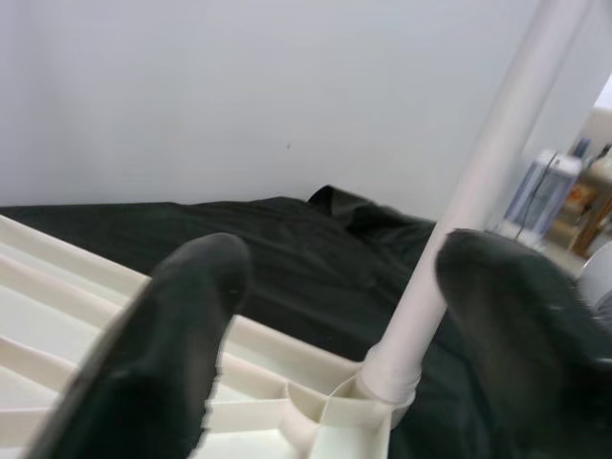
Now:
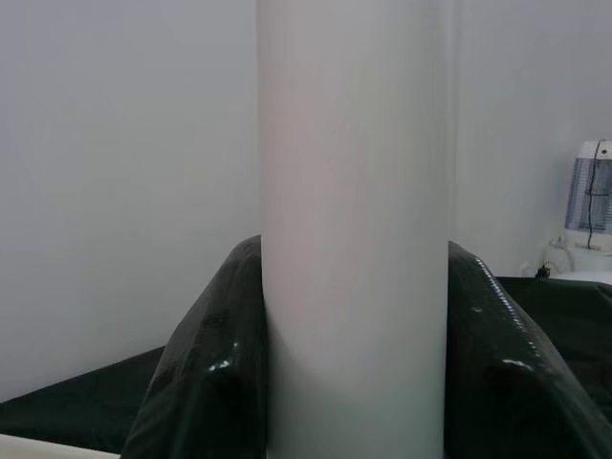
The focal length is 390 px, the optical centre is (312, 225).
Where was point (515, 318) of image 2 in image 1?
on the gripper
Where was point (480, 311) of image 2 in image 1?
on the gripper
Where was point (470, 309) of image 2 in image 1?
on the gripper
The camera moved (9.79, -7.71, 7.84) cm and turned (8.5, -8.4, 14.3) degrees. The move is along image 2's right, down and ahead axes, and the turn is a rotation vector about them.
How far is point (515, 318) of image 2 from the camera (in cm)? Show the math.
In image 1: it moves with the camera, so can't triangulate
Depth: about 6.0 cm
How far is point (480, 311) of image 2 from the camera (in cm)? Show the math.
In image 1: it moves with the camera, so can't triangulate
Depth: about 6.1 cm
